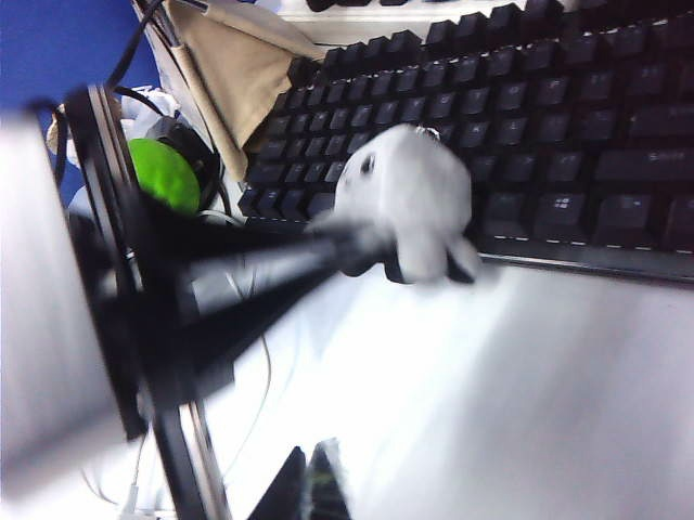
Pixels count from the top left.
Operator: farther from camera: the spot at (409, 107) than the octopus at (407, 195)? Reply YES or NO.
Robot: YES
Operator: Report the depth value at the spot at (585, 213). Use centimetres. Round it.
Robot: 19 centimetres
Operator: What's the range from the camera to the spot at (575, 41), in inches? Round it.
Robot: 9 inches
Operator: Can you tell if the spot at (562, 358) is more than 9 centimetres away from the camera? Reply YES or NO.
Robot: YES
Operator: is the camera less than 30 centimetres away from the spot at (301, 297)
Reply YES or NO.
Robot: YES
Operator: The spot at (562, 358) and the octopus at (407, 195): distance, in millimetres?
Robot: 97 millimetres
